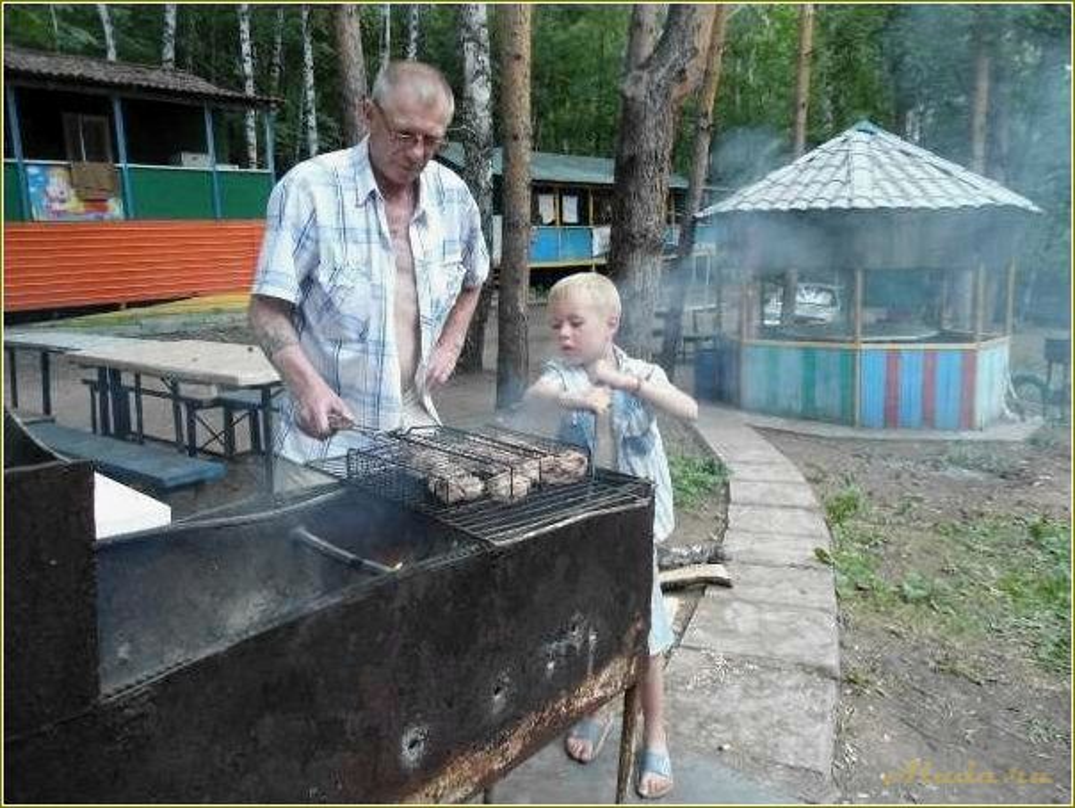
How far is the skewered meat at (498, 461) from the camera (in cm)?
237.9
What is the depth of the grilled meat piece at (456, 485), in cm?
211.5
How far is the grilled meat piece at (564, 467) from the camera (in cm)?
235.5
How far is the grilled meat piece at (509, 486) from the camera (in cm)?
219.1
